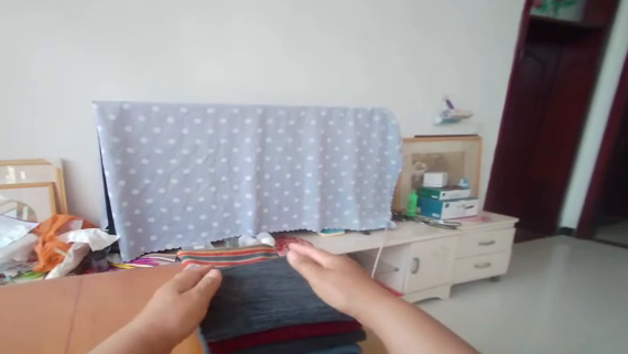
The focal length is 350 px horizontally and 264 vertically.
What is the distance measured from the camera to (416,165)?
2.29 meters

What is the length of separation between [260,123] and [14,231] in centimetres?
107.6

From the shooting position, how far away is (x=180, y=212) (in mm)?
1286

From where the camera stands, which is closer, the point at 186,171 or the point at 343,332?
the point at 343,332

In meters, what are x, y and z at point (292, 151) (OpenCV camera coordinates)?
(-0.093, -0.146, 1.502)

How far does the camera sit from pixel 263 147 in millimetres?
1418

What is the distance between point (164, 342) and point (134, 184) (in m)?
1.02

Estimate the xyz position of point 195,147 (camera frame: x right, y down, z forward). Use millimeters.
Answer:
(-442, -150, 1262)

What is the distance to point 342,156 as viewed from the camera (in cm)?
165.6

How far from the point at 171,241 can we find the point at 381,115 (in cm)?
120.1

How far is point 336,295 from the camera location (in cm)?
38.2

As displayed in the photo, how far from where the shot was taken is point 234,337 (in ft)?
1.22

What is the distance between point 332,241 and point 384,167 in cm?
53.7

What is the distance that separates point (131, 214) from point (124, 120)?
0.45 m

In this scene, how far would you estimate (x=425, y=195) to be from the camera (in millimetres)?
2189

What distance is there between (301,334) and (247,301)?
0.08 metres

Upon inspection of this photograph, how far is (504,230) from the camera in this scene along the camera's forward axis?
7.179 feet

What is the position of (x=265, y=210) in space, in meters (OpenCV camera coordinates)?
(-0.211, 0.190, 1.506)

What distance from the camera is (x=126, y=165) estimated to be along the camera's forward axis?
113.7cm
